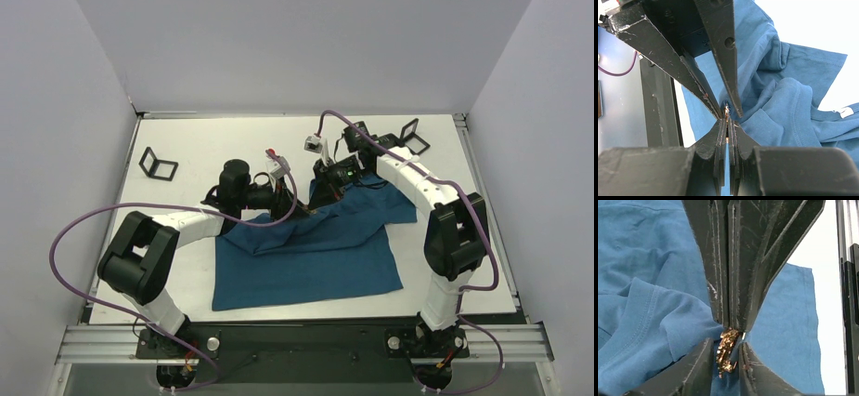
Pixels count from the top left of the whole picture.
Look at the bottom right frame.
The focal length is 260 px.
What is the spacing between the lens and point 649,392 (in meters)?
0.074

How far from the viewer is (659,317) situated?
181 millimetres

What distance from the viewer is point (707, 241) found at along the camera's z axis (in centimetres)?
10.8

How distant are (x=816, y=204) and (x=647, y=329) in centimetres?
13.0

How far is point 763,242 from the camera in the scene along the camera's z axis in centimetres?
9.8

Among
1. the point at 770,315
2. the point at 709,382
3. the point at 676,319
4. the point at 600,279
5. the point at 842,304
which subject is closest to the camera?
the point at 709,382

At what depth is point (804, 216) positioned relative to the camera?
132 millimetres

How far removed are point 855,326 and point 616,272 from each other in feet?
1.195

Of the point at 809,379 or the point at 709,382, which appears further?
the point at 809,379

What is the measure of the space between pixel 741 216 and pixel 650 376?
0.119m

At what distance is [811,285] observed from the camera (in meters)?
0.421

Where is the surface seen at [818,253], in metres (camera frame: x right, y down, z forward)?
(0.164, -0.080, 0.477)

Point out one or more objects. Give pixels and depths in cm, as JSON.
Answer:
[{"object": "gold-orange brooch", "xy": [727, 349], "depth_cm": 13.7}]

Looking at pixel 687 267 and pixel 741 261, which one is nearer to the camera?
pixel 741 261

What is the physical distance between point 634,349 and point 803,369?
234mm

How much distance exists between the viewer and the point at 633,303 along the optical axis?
0.190 m

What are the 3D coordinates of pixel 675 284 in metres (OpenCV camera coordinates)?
(-0.060, -0.015, 0.298)

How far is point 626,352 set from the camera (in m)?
0.173
